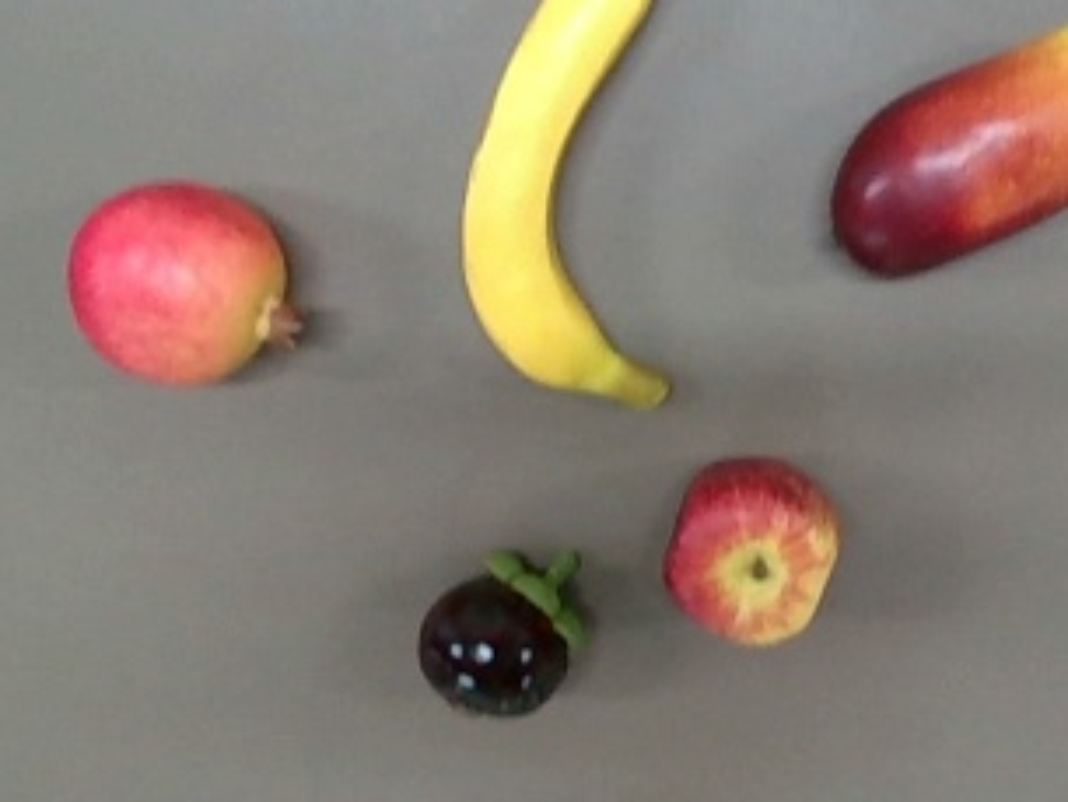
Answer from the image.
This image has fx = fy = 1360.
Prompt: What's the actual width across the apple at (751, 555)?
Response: Close to 62mm.

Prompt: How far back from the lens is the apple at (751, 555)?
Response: Approximately 509mm.

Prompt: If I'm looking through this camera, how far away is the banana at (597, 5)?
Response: About 492mm from the camera.

